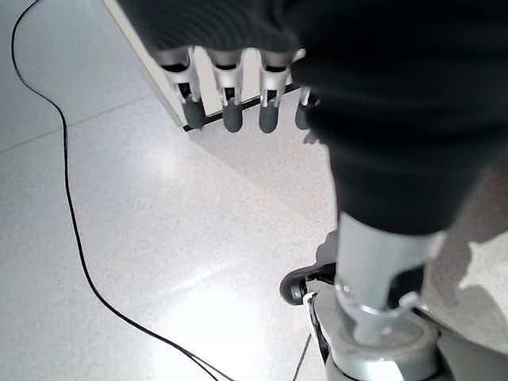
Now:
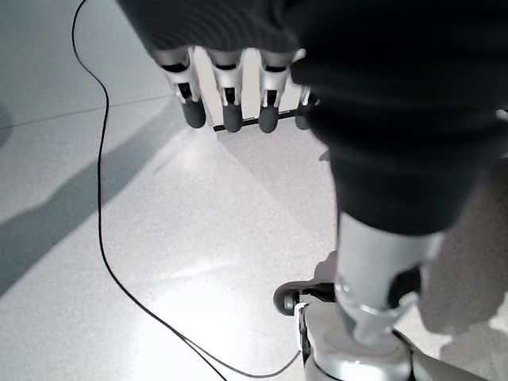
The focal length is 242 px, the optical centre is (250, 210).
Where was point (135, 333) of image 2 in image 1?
[143, 359]
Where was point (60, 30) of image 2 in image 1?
out of view
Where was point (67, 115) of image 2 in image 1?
[22, 144]
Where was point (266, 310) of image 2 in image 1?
[275, 304]
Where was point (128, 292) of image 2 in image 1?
[127, 318]
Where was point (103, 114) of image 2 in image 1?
[62, 136]
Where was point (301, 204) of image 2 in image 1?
[289, 189]
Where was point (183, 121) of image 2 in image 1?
[150, 127]
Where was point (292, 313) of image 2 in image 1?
[301, 303]
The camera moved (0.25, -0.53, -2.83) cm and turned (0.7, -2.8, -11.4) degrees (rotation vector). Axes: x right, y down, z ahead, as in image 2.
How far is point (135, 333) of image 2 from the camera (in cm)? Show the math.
In image 1: (143, 359)
Lens distortion: small
Corrected for the turn = (143, 359) rotated by (-0.7, 2.8, 11.4) degrees = (129, 337)
Parallax in x = 129 − 135 = -6 px, too small to triangulate
Estimated depth ≈ 55.0 cm
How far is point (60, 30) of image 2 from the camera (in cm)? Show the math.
In image 1: out of view, so can't triangulate
Estimated depth ≈ 87.4 cm
